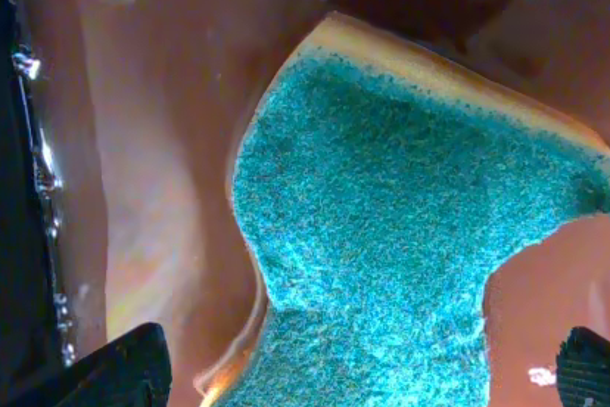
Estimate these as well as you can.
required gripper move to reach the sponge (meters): 0.010 to the right, 0.032 up, 0.014 forward
